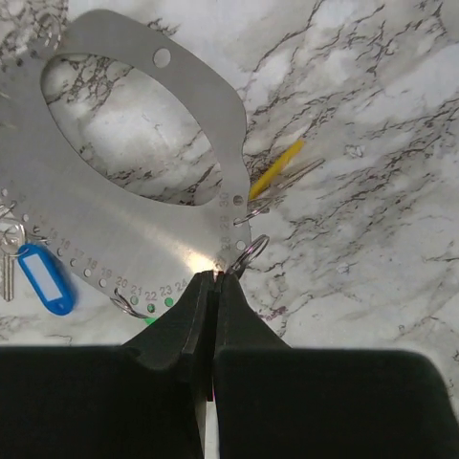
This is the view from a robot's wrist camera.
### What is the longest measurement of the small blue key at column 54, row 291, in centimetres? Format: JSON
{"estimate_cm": 4.9}

